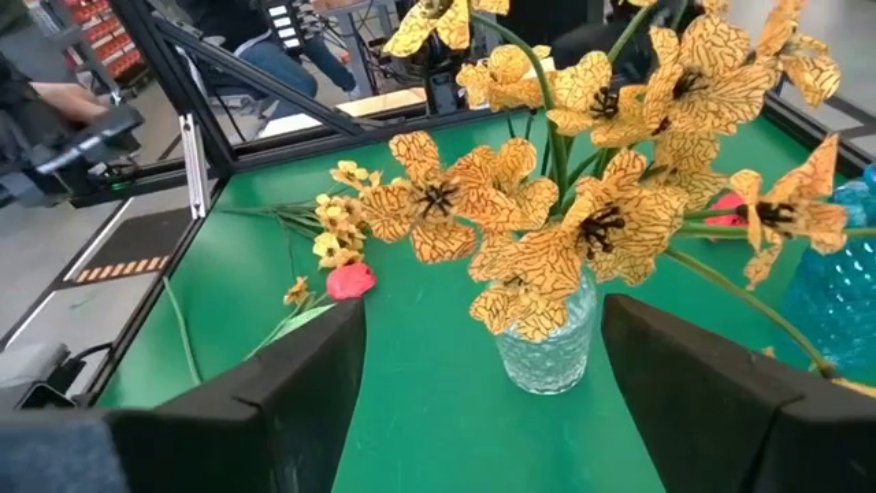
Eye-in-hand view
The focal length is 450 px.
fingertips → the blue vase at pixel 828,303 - 282 millimeters
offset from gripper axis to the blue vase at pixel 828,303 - 231 millimeters right and 75 millimeters down
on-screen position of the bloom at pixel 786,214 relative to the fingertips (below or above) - above
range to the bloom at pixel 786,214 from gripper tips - 69 millimeters
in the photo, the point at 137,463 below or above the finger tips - below
